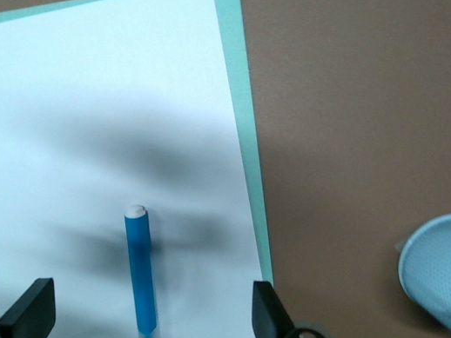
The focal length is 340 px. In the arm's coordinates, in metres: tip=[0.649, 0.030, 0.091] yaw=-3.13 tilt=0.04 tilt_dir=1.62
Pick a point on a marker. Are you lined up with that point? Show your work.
Marker: at (137, 222)
Where the gripper would land: (163, 227)
Gap right in the picture ≈ -0.018 m
Gap up in the picture ≈ 0.008 m
Picture right, in the arm's axes = (cos(yaw), sin(yaw)) = (cos(-3.13), sin(-3.13)) = (-1.000, -0.012)
Picture up, in the arm's axes = (-sin(yaw), cos(yaw)) = (0.012, -1.000)
Move = gap right * picture right + gap up * picture up = -0.018 * (-1.000, -0.012) + 0.008 * (0.012, -1.000) = (0.018, -0.008) m
Goal = tip + move = (0.649, 0.030) + (0.018, -0.008) = (0.667, 0.022) m
Distance to move = sqrt(0.018^2 + (-0.008)^2) = 0.01970 m
Lined up (within 0.02 m)? 0.01970 < 0.02, so yes
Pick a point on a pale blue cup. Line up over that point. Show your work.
Pale blue cup: at (427, 260)
Where the gripper would land: (163, 227)
Gap right in the picture ≈ 0.187 m
Gap up in the picture ≈ -0.019 m
Picture right, in the arm's axes = (cos(yaw), sin(yaw)) = (cos(-3.13), sin(-3.13)) = (-1.000, -0.012)
Picture up, in the arm's axes = (-sin(yaw), cos(yaw)) = (0.012, -1.000)
Move = gap right * picture right + gap up * picture up = 0.187 * (-1.000, -0.012) + (-0.019) * (0.012, -1.000) = (-0.187, 0.017) m
Goal = tip + move = (0.649, 0.030) + (-0.187, 0.017) = (0.462, 0.047) m
Distance to move = sqrt((-0.187)^2 + 0.017^2) = 0.188 m
Lined up to begin with (within 0.02 m)? 0.188 >= 0.02, so no
